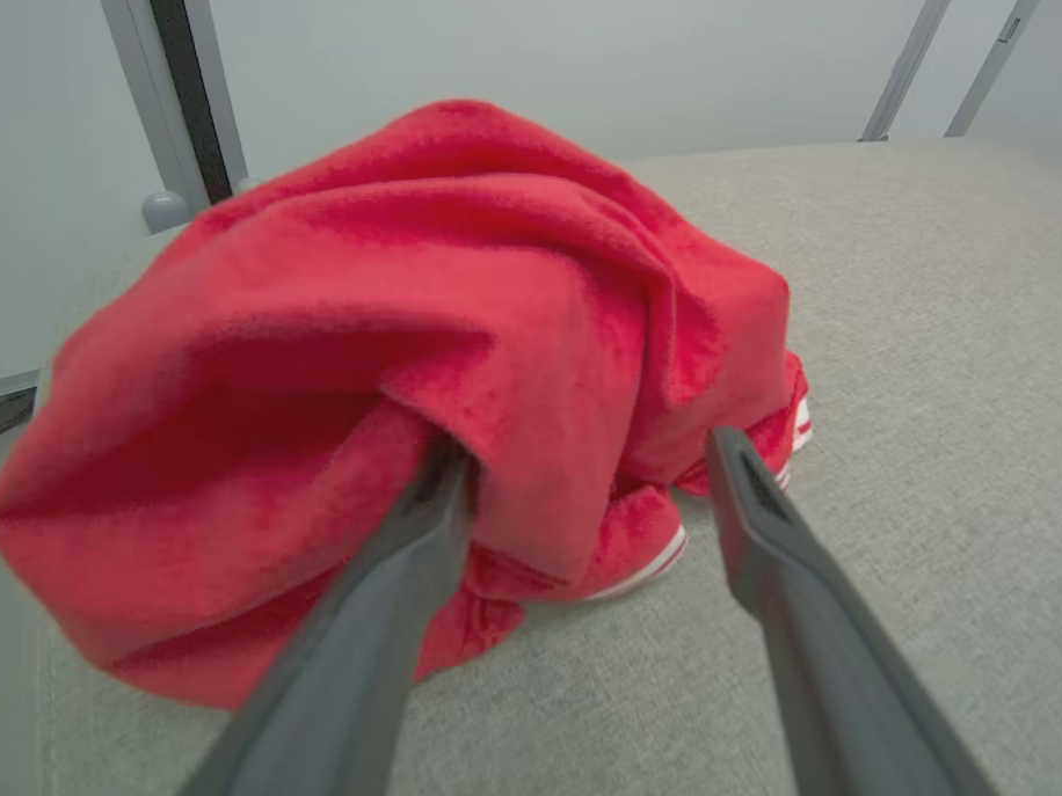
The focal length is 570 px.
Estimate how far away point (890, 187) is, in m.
0.453
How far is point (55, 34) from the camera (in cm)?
40.4
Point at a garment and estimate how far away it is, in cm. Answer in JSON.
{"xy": [450, 284], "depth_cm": 9.5}
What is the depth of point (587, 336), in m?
0.117
